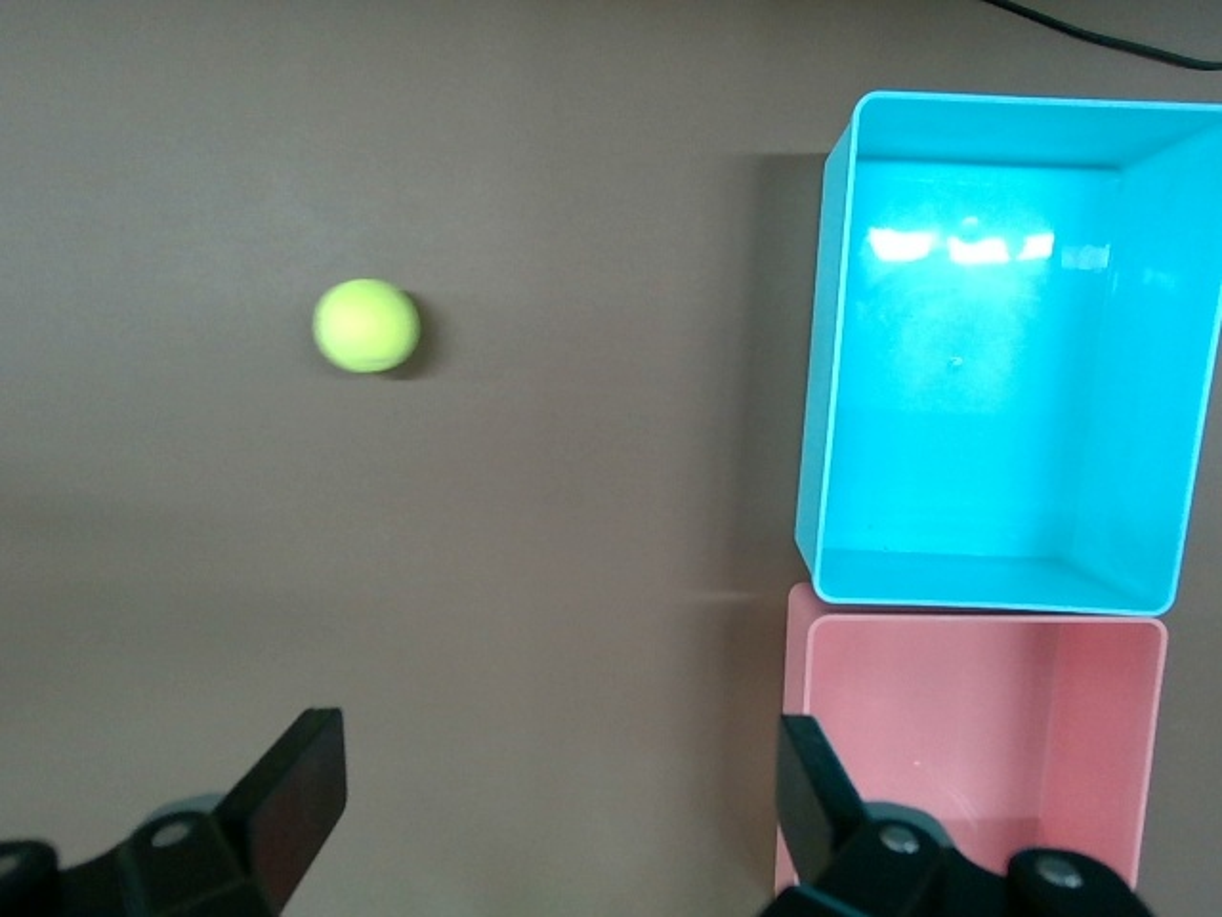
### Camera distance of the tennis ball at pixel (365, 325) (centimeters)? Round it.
51cm

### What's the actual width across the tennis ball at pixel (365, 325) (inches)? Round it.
3in

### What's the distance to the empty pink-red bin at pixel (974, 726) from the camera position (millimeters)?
602mm

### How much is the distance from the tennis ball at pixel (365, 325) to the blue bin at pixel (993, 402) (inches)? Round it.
18in

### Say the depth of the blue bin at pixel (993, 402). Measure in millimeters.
565mm

